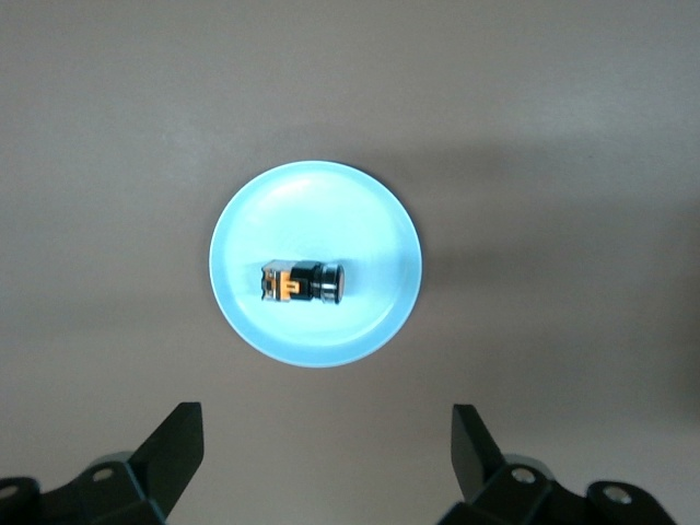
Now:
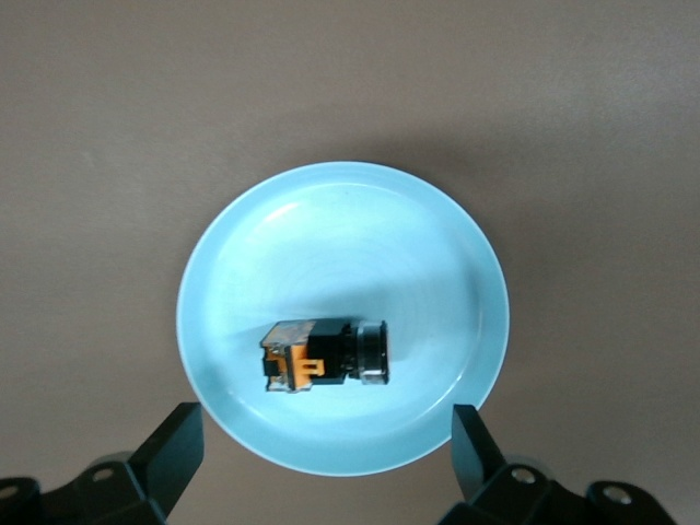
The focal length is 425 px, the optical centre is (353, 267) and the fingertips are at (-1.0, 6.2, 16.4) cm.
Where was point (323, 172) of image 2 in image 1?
[314, 166]
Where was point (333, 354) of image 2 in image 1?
[305, 280]
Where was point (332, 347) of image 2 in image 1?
[306, 276]
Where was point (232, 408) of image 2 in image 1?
[238, 312]
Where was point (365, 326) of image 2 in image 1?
[328, 267]
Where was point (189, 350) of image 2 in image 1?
[215, 271]
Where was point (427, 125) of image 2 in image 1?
[384, 144]
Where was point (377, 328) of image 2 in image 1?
[335, 268]
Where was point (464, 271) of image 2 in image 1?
[397, 245]
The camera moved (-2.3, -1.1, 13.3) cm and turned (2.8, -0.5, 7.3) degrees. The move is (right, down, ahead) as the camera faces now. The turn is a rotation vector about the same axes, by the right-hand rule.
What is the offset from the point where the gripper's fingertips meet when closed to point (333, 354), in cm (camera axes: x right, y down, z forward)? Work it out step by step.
Same point in image 1: (305, 280)
Lens distortion: small
Without the rotation = (305, 280) rotated by (-2.8, 0.5, -7.3) degrees = (312, 307)
Disparity in y = 307 - 354 = -47 px
Pixels from centre = 307 - 267 = 40 px
Depth = (focal length * move down - pixels from centre * move ahead) / disparity = (425 * (-1.1) - 40 * 13.3) / (-47) = (-467.5 - 532) / (-47) = -999.5 / (-47) = 21.3 cm
Right of the camera = (x - centre x) * depth / focal length = (333 - 353) * 21.3 / 425 = -1.0 cm
Down from the camera = (y - centre y) * depth / focal length = (354 - 267) * 21.3 / 425 = 4.4 cm
Offset = (right, down, depth) - fingertips = (-1.0, 4.4, 21.3) - (-1.0, 6.2, 16.4) = (0.0, -1.8, 4.9) cm
If I closed now, would that point be between the fingertips? no
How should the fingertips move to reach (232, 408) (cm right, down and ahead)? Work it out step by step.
Same point in image 1: (238, 312)
Lens distortion: small
Without the rotation = (238, 312) rotated by (-2.8, 0.5, -7.3) degrees = (249, 347)
Disparity in y = 347 - 408 = -61 px
Pixels from centre = 347 - 267 = 80 px
Depth = (focal length * move down - pixels from centre * move ahead) / disparity = (425 * (-1.1) - 80 * 13.3) / (-61) = (-467.5 - 1064) / (-61) = -1531.5 / (-61) = 25.1 cm
Right of the camera = (x - centre x) * depth / focal length = (232 - 353) * 25.1 / 425 = -7.1 cm
Down from the camera = (y - centre y) * depth / focal length = (408 - 267) * 25.1 / 425 = 8.3 cm
Offset = (right, down, depth) - fingertips = (-7.1, 8.3, 25.1) - (-1.0, 6.2, 16.4) = (-6.1, 2.1, 8.7) cm
If I closed now, would that point be between the fingertips? no
